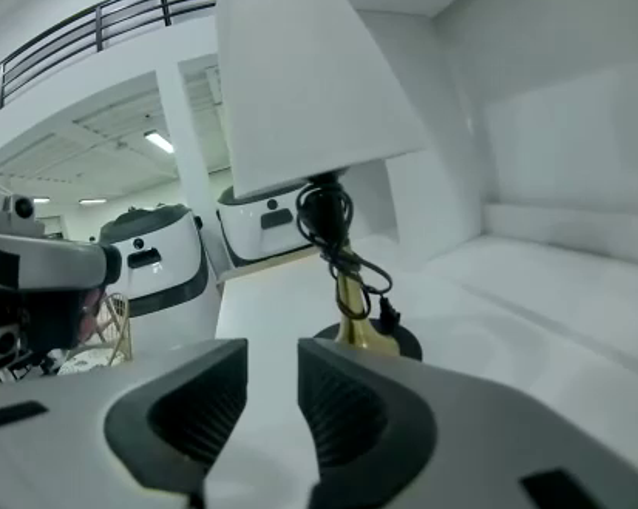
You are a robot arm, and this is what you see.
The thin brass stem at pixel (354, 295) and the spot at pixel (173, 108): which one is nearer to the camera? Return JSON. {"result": "thin brass stem at pixel (354, 295)"}
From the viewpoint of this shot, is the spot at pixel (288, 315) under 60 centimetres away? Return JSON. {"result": true}
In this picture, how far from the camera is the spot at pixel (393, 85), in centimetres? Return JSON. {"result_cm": 12.6}
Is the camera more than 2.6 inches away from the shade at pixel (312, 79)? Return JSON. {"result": true}
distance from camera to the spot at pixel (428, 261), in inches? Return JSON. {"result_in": 17.8}
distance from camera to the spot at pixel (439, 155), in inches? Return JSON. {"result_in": 16.3}
